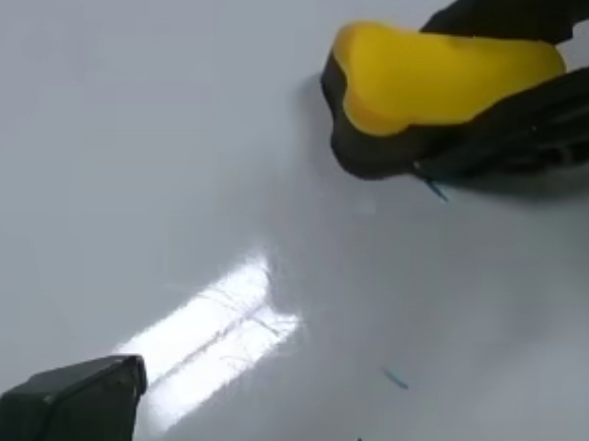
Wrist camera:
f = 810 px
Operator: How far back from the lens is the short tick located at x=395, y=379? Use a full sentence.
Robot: Seen from the camera, the short tick located at x=395, y=379 lies at a depth of 19.3 cm.
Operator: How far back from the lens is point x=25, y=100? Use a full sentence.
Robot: Seen from the camera, point x=25, y=100 lies at a depth of 19.4 cm.
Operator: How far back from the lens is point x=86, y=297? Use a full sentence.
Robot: Seen from the camera, point x=86, y=297 lies at a depth of 17.7 cm.
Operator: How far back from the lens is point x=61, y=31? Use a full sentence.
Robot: Seen from the camera, point x=61, y=31 lies at a depth of 20.6 cm.
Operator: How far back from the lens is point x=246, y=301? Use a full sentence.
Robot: Seen from the camera, point x=246, y=301 lies at a depth of 18.9 cm.
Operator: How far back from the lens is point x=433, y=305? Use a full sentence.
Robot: Seen from the camera, point x=433, y=305 lies at a depth of 20.6 cm.
